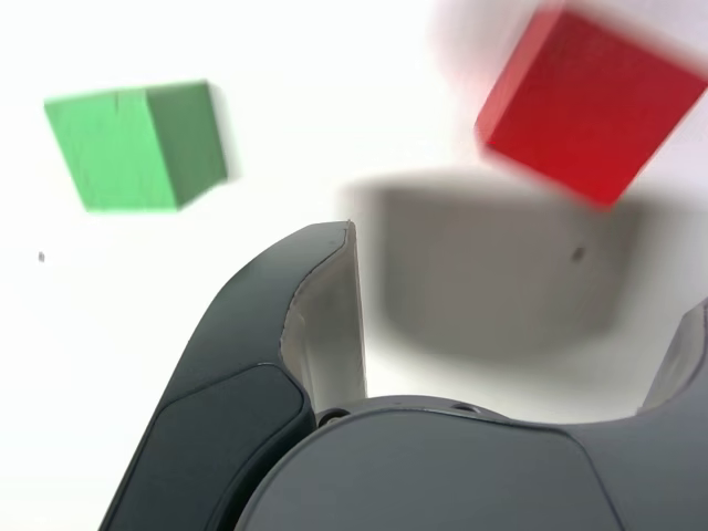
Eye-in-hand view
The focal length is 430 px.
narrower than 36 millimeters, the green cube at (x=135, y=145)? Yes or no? No.
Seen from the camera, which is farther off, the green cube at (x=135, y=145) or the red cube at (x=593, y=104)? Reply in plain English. Between the red cube at (x=593, y=104) and the green cube at (x=135, y=145), the one that lies farther from the camera is the green cube.
